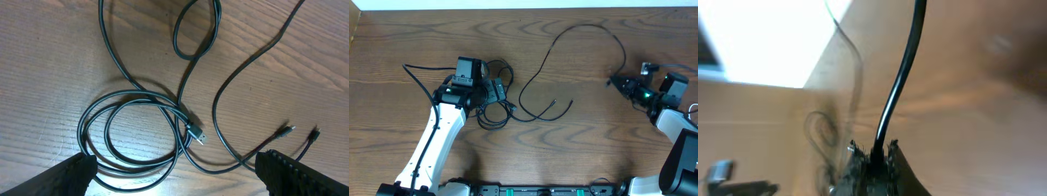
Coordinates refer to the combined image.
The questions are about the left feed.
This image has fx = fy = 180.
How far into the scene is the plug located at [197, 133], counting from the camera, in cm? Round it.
23 cm.
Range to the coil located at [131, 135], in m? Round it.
0.22 m.
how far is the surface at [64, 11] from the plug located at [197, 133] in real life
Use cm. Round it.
21 cm.
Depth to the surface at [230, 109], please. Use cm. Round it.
26 cm.
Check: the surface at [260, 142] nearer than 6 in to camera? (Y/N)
N.
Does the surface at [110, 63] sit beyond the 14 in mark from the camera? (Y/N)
N.
